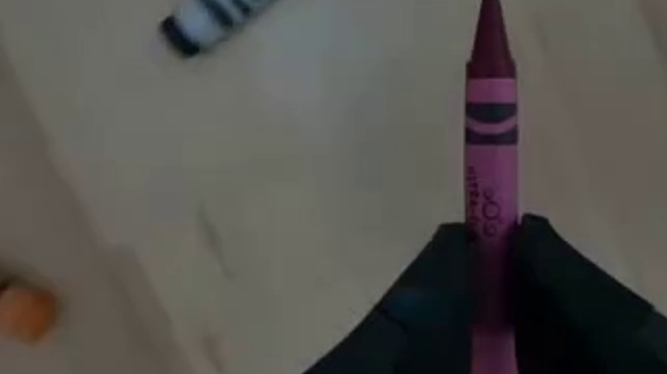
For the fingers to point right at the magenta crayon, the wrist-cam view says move up.
